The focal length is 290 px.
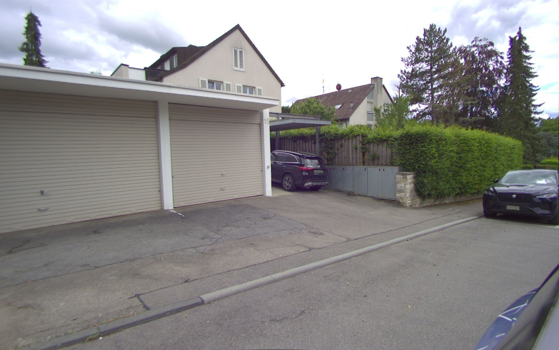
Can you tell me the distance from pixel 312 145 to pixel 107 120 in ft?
31.0

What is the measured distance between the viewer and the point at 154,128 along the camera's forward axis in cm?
829

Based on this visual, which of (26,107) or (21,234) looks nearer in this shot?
(21,234)

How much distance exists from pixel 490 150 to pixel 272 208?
12442 mm

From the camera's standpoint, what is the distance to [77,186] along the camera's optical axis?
7.15m

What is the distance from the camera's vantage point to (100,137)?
24.4ft

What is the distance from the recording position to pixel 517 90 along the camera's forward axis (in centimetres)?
3255

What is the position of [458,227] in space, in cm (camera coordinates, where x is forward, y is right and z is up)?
(768, 486, -143)

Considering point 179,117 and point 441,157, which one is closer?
point 179,117

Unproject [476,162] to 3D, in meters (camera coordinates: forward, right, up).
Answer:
(12.44, 8.64, 0.38)

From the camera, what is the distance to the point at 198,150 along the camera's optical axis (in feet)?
30.1

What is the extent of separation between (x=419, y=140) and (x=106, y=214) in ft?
34.6

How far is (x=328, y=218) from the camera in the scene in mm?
8008

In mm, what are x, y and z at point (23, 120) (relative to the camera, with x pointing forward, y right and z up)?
(6461, -5632, 1110)

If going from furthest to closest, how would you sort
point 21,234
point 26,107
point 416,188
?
point 416,188 > point 26,107 > point 21,234

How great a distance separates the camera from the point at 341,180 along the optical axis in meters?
13.1

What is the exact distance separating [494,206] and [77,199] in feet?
40.4

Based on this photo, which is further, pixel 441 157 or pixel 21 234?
pixel 441 157

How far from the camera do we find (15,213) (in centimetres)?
642

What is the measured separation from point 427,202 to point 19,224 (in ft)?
42.0

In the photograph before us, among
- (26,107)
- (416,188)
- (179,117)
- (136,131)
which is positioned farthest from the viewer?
(416,188)

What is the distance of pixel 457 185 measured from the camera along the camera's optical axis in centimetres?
1239

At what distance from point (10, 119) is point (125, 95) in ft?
7.79
